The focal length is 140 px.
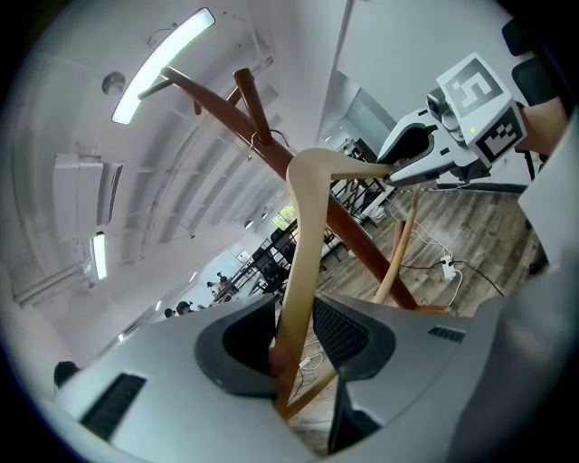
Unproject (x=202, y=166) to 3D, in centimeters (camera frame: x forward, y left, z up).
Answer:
(279.7, 214.9, 152.7)

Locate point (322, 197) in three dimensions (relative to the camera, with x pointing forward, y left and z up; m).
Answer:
(0.122, -0.029, 0.030)

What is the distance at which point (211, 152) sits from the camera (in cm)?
269.0

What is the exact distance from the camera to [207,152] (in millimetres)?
2609

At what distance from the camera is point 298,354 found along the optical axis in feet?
0.268

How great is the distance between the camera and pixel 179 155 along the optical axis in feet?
6.130

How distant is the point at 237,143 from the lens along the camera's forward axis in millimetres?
3119

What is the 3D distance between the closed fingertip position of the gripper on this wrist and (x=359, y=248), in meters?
0.120

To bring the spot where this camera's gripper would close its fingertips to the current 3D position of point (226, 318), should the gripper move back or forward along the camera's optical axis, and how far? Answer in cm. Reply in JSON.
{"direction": "back", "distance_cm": 5.4}

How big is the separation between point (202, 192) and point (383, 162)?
4345 millimetres

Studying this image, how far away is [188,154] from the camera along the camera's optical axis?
201.5 centimetres

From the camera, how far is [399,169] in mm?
142

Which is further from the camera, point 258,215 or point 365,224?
point 258,215

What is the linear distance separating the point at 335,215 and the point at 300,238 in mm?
92

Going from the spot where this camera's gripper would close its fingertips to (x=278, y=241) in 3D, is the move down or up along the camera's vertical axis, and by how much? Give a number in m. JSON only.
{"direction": "down", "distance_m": 0.188}

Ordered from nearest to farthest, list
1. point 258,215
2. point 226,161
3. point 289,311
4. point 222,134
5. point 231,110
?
point 289,311 → point 231,110 → point 222,134 → point 226,161 → point 258,215

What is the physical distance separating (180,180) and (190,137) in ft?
3.839

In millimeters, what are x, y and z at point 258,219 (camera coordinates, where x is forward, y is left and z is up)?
(5101, 1244, 398)

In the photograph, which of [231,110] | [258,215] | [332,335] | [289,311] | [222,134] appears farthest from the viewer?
[258,215]

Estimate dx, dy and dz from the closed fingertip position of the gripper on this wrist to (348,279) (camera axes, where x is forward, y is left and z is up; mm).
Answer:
(1703, -822, -670)

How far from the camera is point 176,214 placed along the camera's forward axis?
3151mm

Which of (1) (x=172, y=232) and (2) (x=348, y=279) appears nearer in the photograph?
(2) (x=348, y=279)

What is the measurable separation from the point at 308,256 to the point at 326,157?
0.112 m

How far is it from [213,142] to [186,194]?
4.963ft

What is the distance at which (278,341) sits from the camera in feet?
0.277

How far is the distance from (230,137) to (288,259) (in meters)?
3.158
